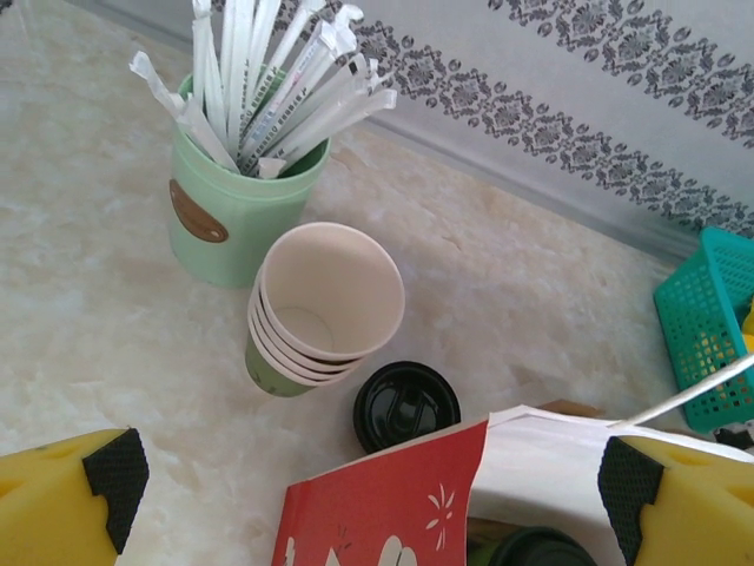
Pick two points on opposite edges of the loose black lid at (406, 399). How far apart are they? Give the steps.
True span ~ 9.0 cm
Opposite edges: (353, 418), (449, 384)
Apparent span = sqrt((449 - 353)**2 + (418 - 384)**2) = 102 px
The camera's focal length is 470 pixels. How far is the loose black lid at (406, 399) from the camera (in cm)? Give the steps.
Depth = focal length * true span / apparent span = 470 * 9.0 / 102 = 41.5 cm
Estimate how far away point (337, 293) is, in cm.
34.2
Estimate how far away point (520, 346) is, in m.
0.509
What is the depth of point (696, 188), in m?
0.614
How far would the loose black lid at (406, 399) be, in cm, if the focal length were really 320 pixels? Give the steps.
Depth = focal length * true span / apparent span = 320 * 9.0 / 102 = 28.2 cm
